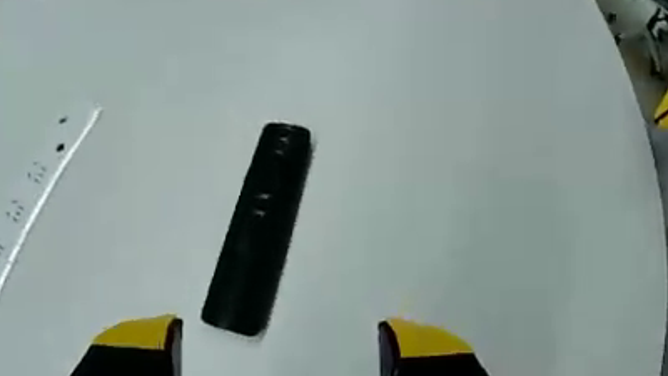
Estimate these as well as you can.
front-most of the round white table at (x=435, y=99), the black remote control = The black remote control
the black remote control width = 4.0cm
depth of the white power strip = 24.5cm
